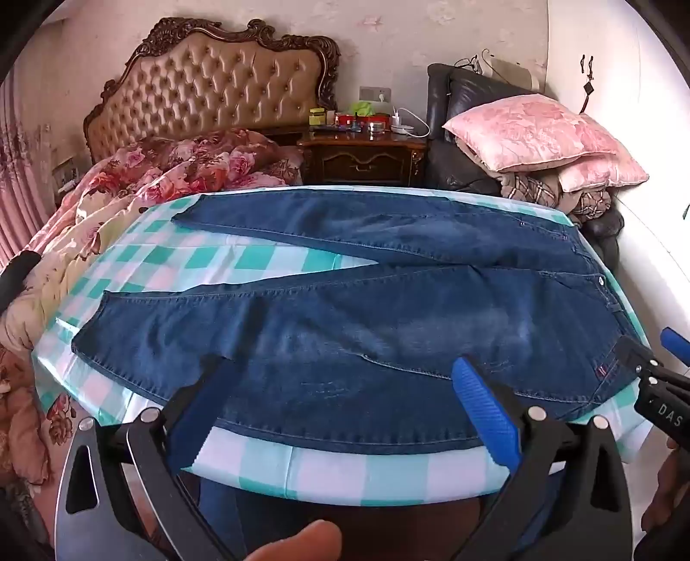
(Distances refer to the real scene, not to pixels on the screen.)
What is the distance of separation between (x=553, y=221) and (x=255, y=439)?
69.5 cm

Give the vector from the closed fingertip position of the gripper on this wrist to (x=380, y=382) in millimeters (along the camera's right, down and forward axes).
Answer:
(38, 62, 120)

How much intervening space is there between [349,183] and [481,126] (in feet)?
2.083

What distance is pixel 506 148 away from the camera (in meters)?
0.629

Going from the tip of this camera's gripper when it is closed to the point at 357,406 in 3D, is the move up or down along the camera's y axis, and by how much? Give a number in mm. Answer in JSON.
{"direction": "down", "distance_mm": 81}

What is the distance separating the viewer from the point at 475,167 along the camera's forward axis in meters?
0.763

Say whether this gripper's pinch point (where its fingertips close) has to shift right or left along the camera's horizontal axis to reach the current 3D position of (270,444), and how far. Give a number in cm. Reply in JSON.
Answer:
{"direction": "left", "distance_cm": 6.8}

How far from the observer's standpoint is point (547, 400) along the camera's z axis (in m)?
0.205

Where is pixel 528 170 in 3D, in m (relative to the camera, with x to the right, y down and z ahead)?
(0.606, -0.372, 0.653)

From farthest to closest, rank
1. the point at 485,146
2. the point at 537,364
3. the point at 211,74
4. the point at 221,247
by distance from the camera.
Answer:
1. the point at 211,74
2. the point at 485,146
3. the point at 221,247
4. the point at 537,364

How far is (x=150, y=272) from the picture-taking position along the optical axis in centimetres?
40.0

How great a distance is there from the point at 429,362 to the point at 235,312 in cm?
24.4

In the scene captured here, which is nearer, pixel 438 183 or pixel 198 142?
pixel 438 183

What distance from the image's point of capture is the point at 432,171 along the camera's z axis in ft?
3.073

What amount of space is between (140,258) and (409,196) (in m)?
0.589

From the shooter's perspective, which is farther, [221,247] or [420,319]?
[221,247]

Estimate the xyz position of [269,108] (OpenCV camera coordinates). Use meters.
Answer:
(-0.415, -0.992, 1.216)

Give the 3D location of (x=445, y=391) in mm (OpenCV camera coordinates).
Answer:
(103, 107, 238)

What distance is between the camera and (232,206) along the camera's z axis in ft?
1.825

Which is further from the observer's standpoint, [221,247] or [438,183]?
[438,183]

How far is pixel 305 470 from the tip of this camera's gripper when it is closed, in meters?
0.149

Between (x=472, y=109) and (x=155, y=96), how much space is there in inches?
72.98

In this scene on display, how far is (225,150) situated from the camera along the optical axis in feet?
3.255

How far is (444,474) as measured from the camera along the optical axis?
180mm

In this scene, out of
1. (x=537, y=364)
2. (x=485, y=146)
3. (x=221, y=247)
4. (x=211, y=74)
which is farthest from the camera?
(x=211, y=74)

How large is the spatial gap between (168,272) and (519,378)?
1.793 feet

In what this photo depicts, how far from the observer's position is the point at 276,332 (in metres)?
0.301
